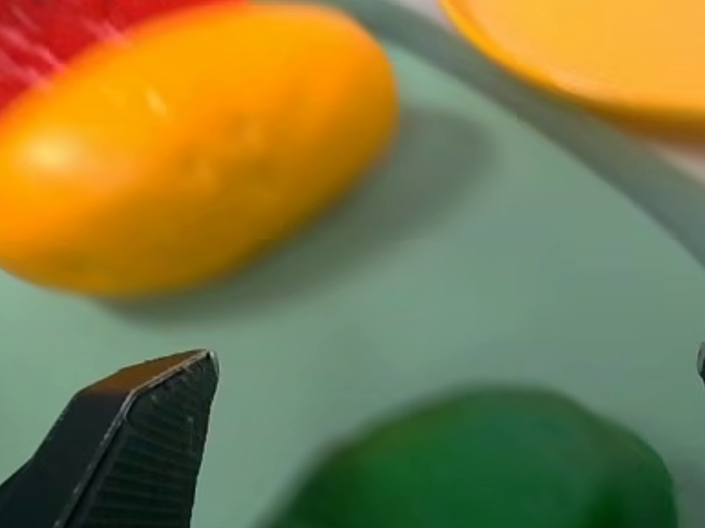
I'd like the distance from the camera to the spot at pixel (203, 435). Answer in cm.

9.4 centimeters.

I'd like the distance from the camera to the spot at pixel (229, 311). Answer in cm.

18.8 centimeters.

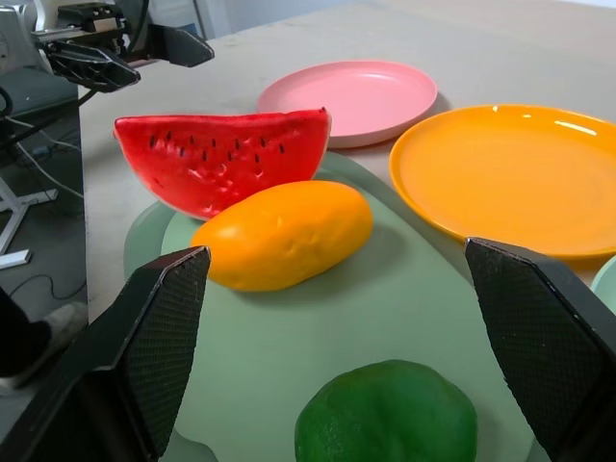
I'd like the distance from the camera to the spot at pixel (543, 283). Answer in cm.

7.0 centimeters.

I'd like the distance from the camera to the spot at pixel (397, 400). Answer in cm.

13.2 centimeters.

